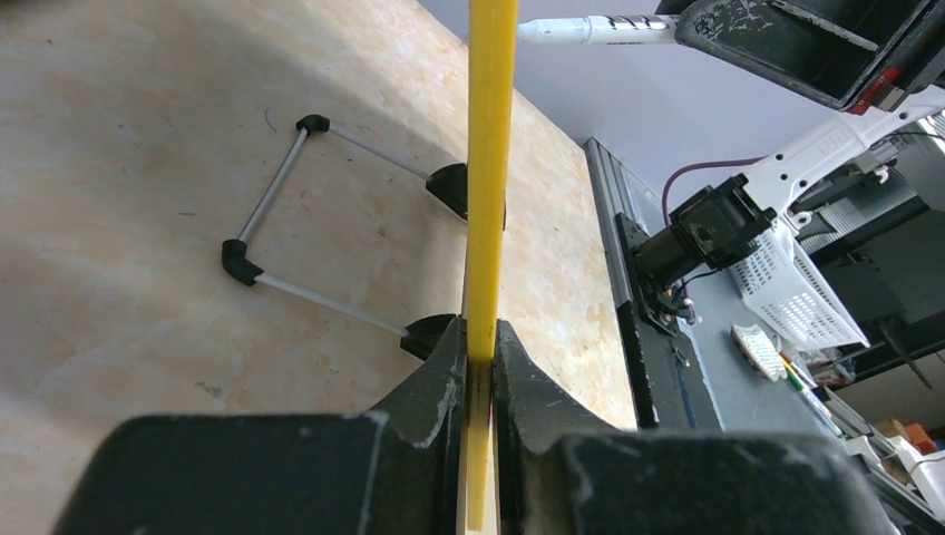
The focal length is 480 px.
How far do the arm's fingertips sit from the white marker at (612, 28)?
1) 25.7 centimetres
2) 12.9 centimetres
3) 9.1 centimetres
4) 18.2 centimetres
2)
